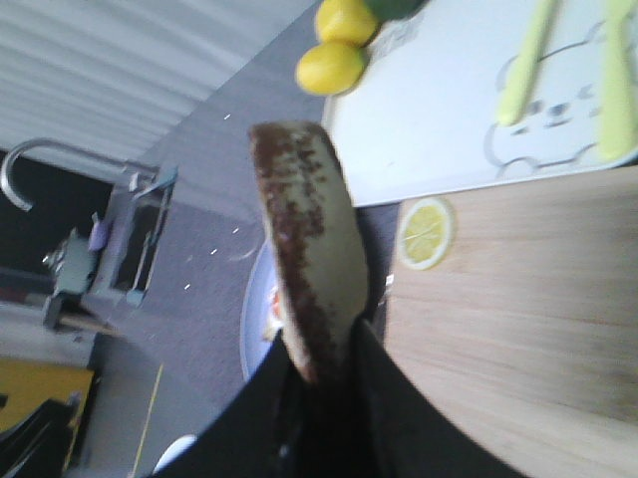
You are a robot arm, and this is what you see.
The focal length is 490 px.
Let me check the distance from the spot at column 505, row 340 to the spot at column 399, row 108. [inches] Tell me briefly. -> Close to 10.5in.
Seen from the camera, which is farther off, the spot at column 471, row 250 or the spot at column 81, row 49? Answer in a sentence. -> The spot at column 81, row 49 is more distant.
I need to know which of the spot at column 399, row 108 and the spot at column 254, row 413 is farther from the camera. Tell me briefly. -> Looks like the spot at column 399, row 108.
